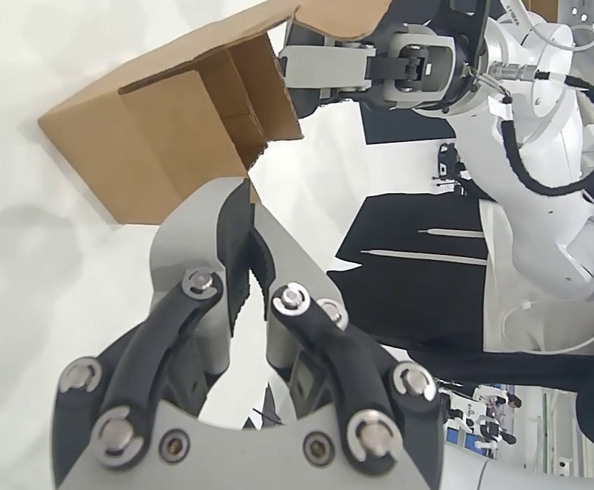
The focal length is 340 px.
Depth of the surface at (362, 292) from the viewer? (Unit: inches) About 32.9 inches
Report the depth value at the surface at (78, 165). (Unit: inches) About 7.0 inches
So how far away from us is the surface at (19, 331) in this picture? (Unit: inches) About 6.5 inches
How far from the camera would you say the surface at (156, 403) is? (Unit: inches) About 2.5 inches
